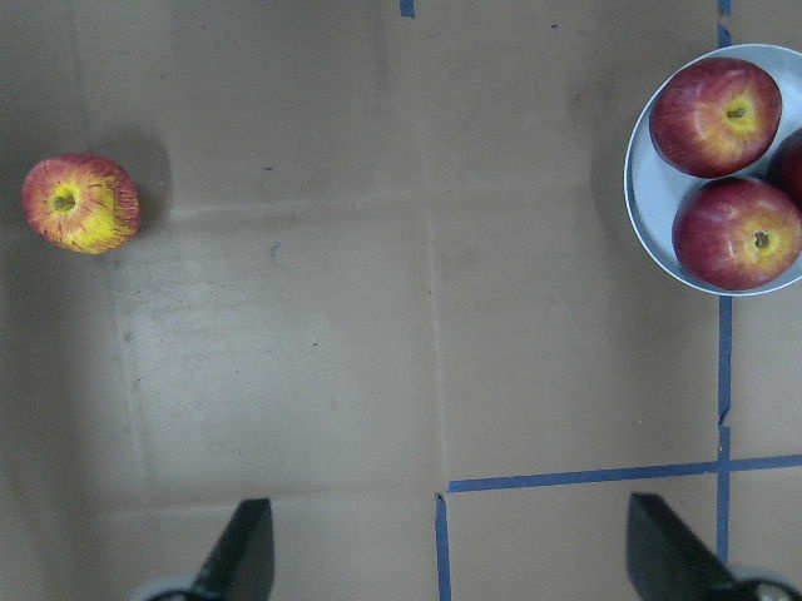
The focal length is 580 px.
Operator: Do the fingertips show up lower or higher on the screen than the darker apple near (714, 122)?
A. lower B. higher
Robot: A
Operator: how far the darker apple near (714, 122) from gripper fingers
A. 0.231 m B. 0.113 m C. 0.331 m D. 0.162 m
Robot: C
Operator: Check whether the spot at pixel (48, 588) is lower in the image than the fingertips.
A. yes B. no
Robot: A
